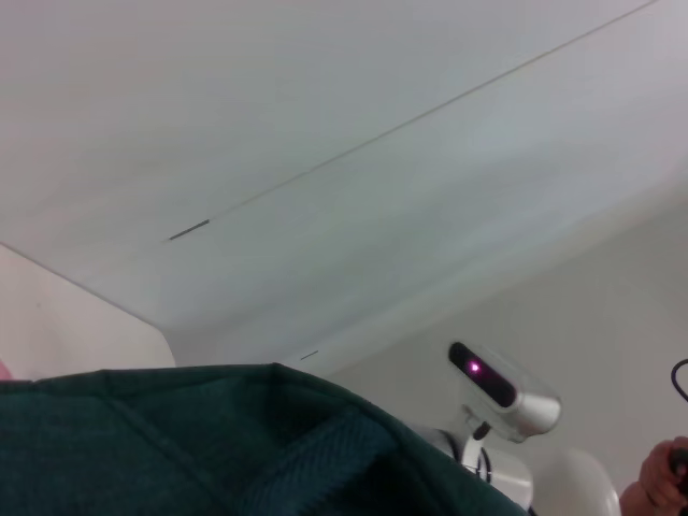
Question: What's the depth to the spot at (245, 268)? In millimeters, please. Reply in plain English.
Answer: Close to 773 mm.

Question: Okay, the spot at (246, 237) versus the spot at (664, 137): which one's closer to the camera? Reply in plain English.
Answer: The closer one is the spot at (246, 237).

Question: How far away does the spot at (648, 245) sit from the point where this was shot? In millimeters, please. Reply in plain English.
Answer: 1432 mm, roughly.

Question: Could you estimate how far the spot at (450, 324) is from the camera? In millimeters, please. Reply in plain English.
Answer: It's about 1481 mm away.

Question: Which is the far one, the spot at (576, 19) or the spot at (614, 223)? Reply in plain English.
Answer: The spot at (614, 223) is the more distant one.

